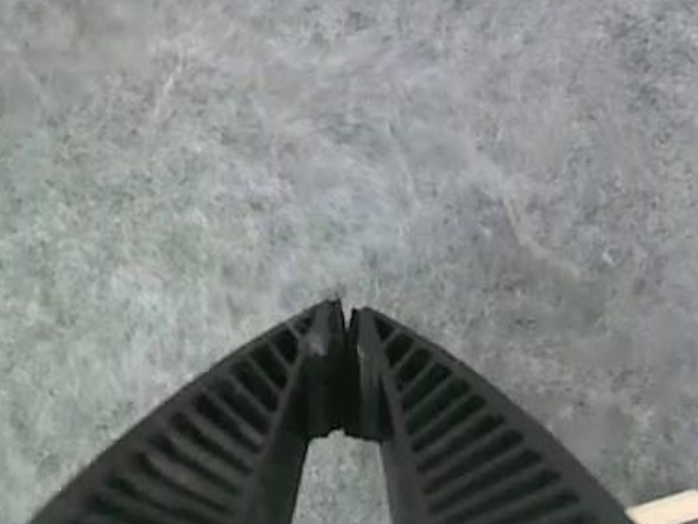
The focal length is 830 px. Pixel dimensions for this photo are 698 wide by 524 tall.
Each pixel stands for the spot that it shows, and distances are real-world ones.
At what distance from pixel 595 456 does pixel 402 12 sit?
0.382 feet

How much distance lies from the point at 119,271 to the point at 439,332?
7.3 cm

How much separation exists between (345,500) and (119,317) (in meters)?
0.064

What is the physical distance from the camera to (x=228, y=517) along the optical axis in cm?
9.2

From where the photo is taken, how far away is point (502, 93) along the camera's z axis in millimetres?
204

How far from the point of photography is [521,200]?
0.197m

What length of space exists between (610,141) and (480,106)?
0.033 meters

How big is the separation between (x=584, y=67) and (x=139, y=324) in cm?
12.4

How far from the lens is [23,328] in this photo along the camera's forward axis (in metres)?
0.189

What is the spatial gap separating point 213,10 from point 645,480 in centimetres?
15.0

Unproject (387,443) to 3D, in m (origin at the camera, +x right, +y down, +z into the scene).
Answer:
(0.005, 0.023, 0.110)

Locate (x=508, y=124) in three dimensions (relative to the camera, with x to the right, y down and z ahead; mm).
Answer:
(39, -34, 202)

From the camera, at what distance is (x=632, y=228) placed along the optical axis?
0.196 meters

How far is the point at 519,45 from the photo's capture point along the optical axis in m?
0.207

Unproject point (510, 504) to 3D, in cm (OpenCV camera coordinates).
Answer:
(1.8, 2.6, 9.2)

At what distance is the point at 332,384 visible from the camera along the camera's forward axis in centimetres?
12.5

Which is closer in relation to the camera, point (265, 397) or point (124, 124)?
point (265, 397)

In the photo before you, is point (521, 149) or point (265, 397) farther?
point (521, 149)

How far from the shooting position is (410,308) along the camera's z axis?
0.191m

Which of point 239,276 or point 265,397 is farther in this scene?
point 239,276

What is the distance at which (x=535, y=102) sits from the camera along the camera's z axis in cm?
20.3
